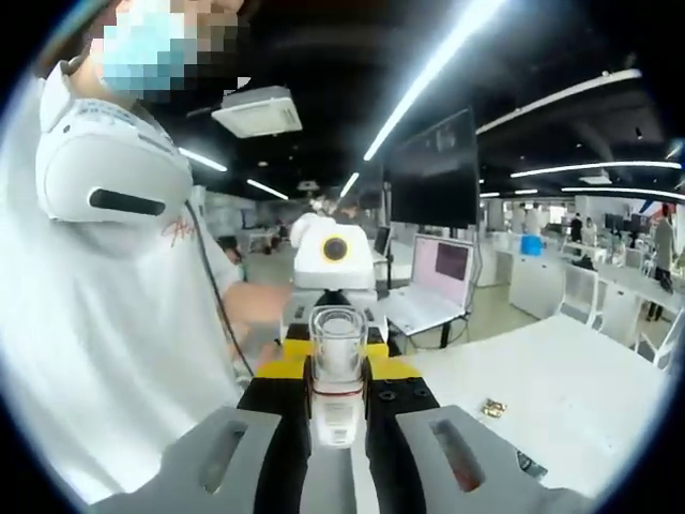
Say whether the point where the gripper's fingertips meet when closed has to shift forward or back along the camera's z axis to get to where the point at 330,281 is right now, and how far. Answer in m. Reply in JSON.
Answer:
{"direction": "forward", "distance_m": 0.090}

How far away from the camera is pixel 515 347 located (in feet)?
2.024

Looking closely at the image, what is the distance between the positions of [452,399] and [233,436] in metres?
0.625

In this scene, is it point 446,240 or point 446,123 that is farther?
point 446,240

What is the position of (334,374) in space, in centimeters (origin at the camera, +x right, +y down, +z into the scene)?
(-0.2, 5.6, 9.9)

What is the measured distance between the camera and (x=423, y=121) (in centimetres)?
294.9

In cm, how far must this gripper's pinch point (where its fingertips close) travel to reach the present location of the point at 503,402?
60.3

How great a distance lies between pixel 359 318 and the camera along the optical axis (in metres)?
0.110

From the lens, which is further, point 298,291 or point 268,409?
point 298,291

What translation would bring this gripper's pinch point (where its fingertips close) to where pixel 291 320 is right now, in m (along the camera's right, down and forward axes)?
(-0.051, -0.002, 0.053)

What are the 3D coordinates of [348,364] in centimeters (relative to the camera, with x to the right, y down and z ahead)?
(0.4, 5.1, 9.9)

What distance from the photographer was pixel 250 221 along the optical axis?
5794mm

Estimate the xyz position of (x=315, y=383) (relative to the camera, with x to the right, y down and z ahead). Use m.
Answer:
(-0.012, 0.061, 0.097)

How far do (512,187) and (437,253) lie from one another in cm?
527.0

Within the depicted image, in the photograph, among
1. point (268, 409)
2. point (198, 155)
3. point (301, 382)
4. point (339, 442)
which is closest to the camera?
point (268, 409)

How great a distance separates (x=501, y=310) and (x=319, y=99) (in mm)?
3650

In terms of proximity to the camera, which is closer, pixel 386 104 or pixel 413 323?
pixel 413 323

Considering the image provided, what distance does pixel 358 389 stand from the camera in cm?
9.9

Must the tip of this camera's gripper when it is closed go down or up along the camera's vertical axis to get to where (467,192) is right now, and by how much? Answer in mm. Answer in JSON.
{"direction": "up", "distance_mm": 232}

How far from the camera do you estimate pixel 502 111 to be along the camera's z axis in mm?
2082

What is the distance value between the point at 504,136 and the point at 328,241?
14.632 feet

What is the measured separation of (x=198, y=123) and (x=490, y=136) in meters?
4.782

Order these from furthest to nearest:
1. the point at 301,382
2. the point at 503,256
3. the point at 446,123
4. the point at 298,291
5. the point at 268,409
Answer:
the point at 503,256
the point at 446,123
the point at 298,291
the point at 301,382
the point at 268,409

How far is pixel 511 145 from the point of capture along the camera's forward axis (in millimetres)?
2991

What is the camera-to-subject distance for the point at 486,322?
7.107ft

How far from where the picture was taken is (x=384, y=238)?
167.7 centimetres

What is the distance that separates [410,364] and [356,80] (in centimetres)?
270.4
